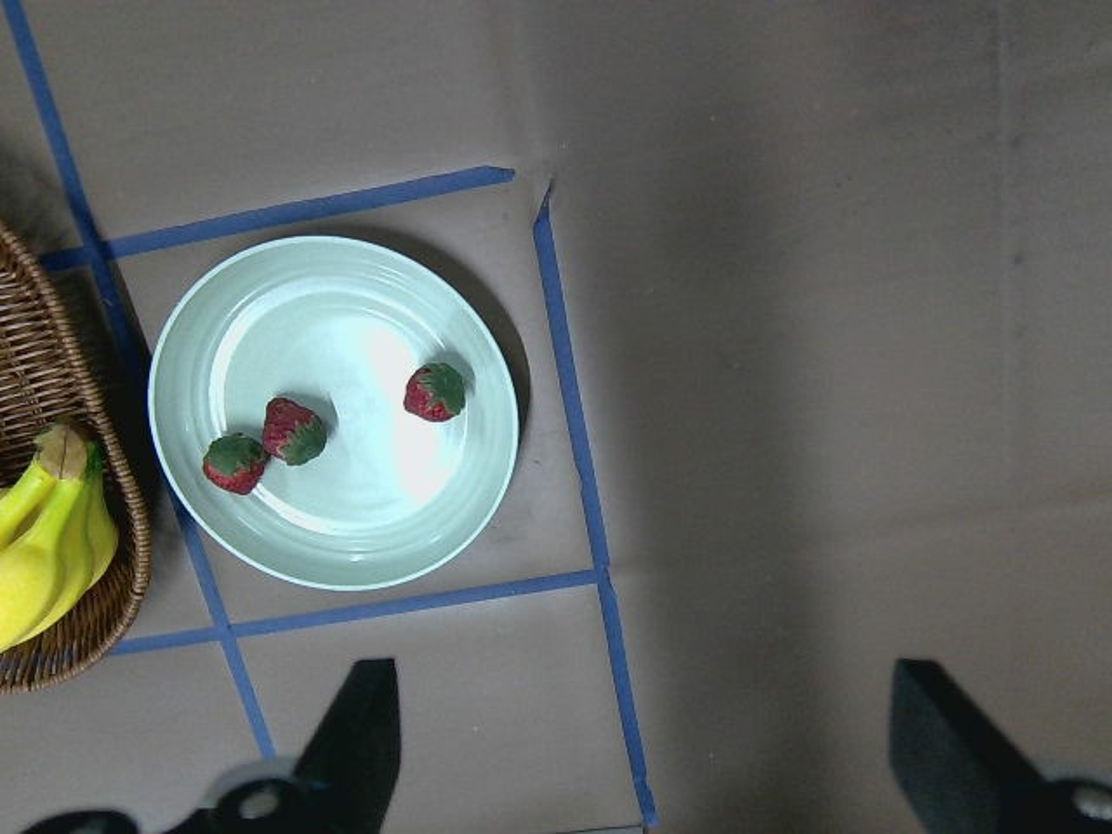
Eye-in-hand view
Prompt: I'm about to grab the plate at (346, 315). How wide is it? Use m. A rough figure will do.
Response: 0.20 m

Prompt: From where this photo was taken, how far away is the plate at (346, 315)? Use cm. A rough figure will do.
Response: 43 cm

